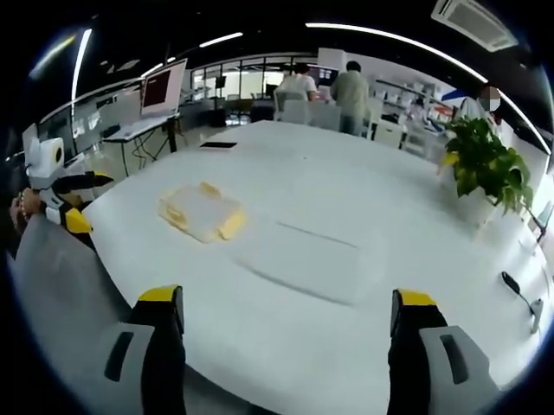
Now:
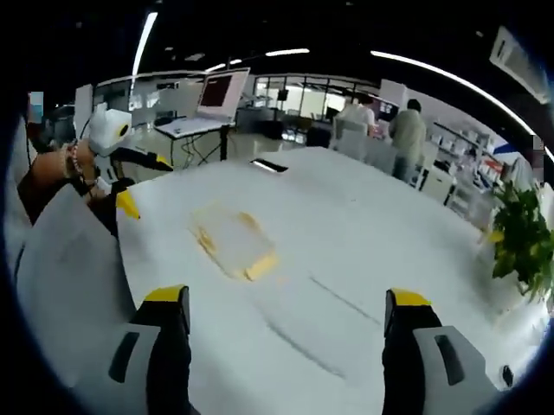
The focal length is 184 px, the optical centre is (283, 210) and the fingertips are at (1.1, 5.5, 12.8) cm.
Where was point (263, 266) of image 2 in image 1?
[235, 224]
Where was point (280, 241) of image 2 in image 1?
[244, 200]
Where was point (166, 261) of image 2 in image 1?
[143, 251]
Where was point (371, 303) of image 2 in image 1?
[346, 233]
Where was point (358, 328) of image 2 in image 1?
[340, 256]
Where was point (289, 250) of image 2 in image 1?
[255, 206]
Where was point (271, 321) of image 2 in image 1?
[253, 268]
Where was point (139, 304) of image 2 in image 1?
[133, 304]
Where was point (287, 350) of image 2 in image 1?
[278, 291]
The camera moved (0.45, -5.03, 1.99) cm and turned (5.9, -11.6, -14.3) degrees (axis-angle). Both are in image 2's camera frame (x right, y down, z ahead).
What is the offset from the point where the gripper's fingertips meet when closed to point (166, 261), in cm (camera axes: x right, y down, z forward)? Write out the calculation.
In image 1: (143, 251)
Lens distortion: too large to triangulate
Depth by eye ≈ 26.1 cm
Right of the camera ≈ -20.1 cm
Down from the camera ≈ 8.8 cm
Offset = (right, down, depth) - fingertips = (-20.1, 8.8, 26.1) - (1.1, 5.5, 12.8) = (-21.2, 3.3, 13.3) cm
Would the fingertips close on that exact spot? no
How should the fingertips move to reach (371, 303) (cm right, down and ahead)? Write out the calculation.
In image 1: (346, 233)
Lens distortion: too large to triangulate
Depth by eye ≈ 25.6 cm
Right of the camera ≈ 14.9 cm
Down from the camera ≈ 15.7 cm
Offset = (right, down, depth) - fingertips = (14.9, 15.7, 25.6) - (1.1, 5.5, 12.8) = (13.8, 10.2, 12.8) cm
Would the fingertips close on that exact spot? no
